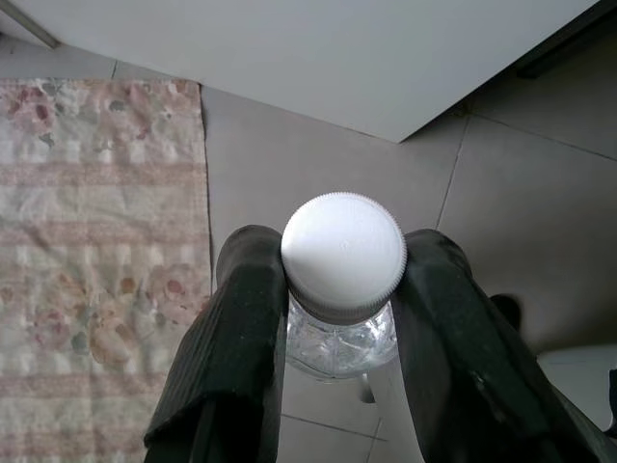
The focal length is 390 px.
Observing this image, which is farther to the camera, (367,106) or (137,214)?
(137,214)

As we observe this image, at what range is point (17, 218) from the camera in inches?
24.49

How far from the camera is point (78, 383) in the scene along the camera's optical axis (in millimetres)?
631

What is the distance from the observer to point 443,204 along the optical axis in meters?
0.652

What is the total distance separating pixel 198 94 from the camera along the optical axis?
62.5 cm

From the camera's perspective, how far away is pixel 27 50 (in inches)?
24.23

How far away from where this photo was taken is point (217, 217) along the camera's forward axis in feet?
2.085

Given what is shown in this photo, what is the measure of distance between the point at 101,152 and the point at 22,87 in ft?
0.524

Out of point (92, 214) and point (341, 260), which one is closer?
point (341, 260)

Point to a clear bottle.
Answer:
(343, 289)

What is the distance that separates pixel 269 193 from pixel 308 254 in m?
0.564

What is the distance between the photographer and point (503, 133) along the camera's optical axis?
655 millimetres

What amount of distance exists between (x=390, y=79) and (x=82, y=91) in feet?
1.651

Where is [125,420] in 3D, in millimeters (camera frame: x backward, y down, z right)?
(-635, 310, -302)

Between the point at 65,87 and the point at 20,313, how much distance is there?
37.2 cm

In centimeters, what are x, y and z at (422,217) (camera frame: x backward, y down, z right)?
(-64.9, -2.3, 18.9)

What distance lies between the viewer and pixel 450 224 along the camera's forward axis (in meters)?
0.653

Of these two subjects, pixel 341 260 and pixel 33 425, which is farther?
pixel 33 425
